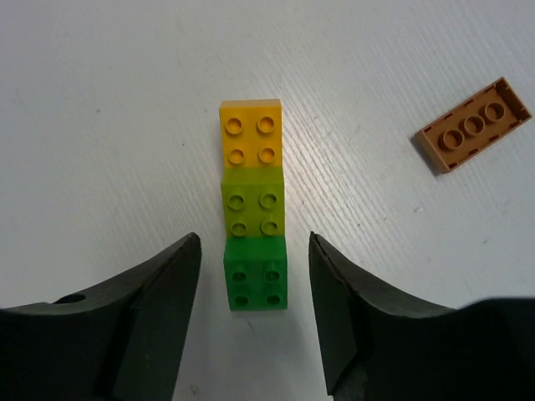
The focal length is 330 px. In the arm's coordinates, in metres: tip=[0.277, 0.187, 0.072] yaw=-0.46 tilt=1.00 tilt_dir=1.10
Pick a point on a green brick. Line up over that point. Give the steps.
Green brick: at (255, 262)
Going straight down, the gripper lands at: (254, 241)
Offset right in the image ≈ 0.000 m
Offset up in the image ≈ -0.010 m
Image right, in the arm's axes = (cos(yaw), sin(yaw)) = (cos(-0.46), sin(-0.46)) = (0.896, -0.444)
Image up, in the arm's axes = (-sin(yaw), cos(yaw)) = (0.444, 0.896)
Move = offset right × image right + offset up × image up = 0.000 × (0.896, -0.444) + (-0.010) × (0.444, 0.896) = (-0.004, -0.009) m
Goal = tip + move = (0.277, 0.187) + (-0.004, -0.009) = (0.273, 0.178) m
Length of the move = √((-0.004)² + (-0.009)²) = 0.010 m
Lined up before moving (within 0.02 m)? 0.010 < 0.02, so yes
